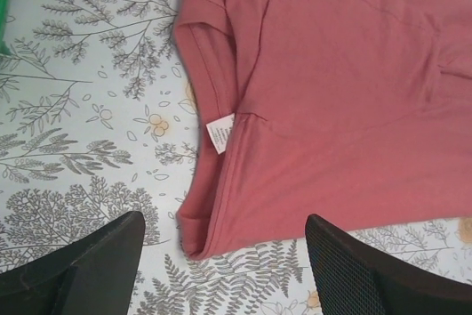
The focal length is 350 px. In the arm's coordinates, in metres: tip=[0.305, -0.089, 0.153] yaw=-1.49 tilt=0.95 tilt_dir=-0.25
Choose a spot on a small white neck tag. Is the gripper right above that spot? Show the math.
Small white neck tag: pixel (220, 127)
Where the gripper would land: (152, 201)
Gap right in the image ≈ 0.053 m
Gap up in the image ≈ 0.060 m
Image right, in the arm's axes = (cos(yaw), sin(yaw)) = (cos(-1.49), sin(-1.49)) = (0.081, -0.997)
Image up, in the arm's axes = (-sin(yaw), cos(yaw)) = (0.997, 0.081)
Move = gap right * image right + gap up * image up = 0.053 * (0.081, -0.997) + 0.060 * (0.997, 0.081) = (0.064, -0.048) m
Goal = tip + move = (0.305, -0.089) + (0.064, -0.048) = (0.369, -0.137) m
Length of the move = sqrt(0.064^2 + (-0.048)^2) = 0.080 m
Lined up (within 0.02 m)? 0.080 >= 0.02, so no
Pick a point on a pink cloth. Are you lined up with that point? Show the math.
Pink cloth: pixel (367, 83)
Where the gripper would land: (152, 201)
Gap right in the image ≈ 0.204 m
Gap up in the image ≈ 0.112 m
Image right, in the arm's axes = (cos(yaw), sin(yaw)) = (cos(-1.49), sin(-1.49)) = (0.081, -0.997)
Image up, in the arm's axes = (-sin(yaw), cos(yaw)) = (0.997, 0.081)
Move = gap right * image right + gap up * image up = 0.204 * (0.081, -0.997) + 0.112 * (0.997, 0.081) = (0.128, -0.194) m
Goal = tip + move = (0.305, -0.089) + (0.128, -0.194) = (0.433, -0.283) m
Length of the move = sqrt(0.128^2 + (-0.194)^2) = 0.232 m
Lined up (within 0.02 m)? 0.232 >= 0.02, so no
